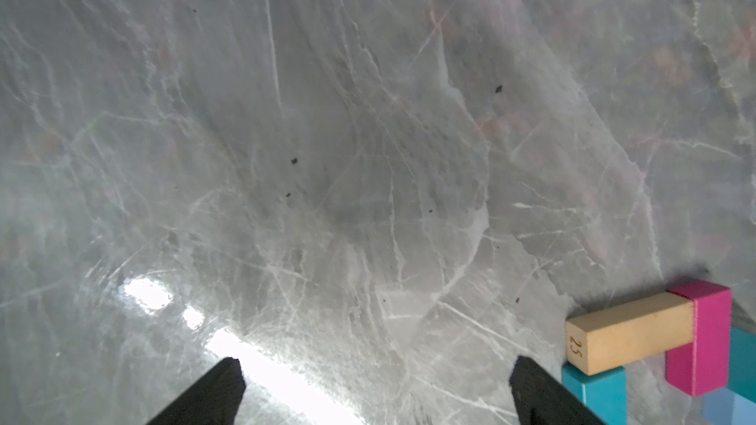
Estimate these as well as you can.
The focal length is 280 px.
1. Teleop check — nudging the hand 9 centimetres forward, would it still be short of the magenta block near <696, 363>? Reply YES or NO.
NO
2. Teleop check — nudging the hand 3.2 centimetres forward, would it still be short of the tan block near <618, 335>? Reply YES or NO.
YES
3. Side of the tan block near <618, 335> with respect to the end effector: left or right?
right
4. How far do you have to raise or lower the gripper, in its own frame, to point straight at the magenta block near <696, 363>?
down by 6.6 centimetres
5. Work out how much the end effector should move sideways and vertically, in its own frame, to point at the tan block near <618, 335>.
right by 13.0 centimetres, down by 4.0 centimetres
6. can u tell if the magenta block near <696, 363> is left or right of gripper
right
